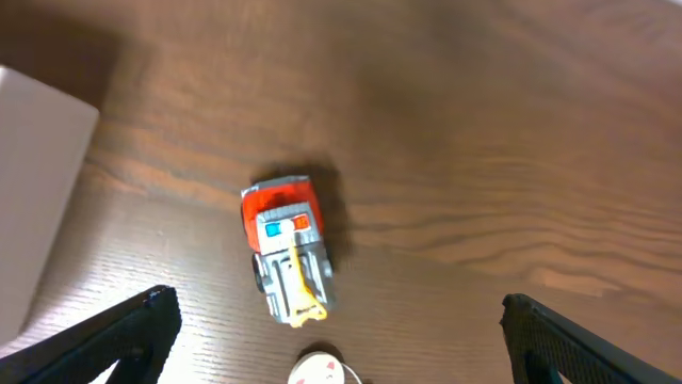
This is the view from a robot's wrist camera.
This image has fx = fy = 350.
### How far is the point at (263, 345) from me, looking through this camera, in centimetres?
Roughly 30.1 cm

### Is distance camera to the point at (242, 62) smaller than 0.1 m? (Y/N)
N

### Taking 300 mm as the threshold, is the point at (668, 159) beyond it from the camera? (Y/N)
Y

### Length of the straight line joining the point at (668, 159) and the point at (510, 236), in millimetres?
Roughly 226 mm

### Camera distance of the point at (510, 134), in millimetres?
Roughly 354 mm

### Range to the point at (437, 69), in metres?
Roughly 0.337 m

